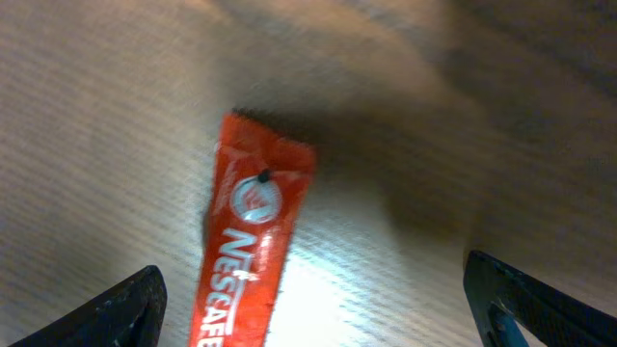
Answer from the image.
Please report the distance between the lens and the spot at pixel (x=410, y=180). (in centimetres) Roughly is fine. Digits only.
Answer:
10
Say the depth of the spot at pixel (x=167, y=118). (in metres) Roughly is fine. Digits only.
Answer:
0.11
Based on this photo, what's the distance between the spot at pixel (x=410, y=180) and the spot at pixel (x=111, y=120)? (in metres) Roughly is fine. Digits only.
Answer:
0.10
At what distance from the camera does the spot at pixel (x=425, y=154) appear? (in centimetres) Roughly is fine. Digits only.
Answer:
10
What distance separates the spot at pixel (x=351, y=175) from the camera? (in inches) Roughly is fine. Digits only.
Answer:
4
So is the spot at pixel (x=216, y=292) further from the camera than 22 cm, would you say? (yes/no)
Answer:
No
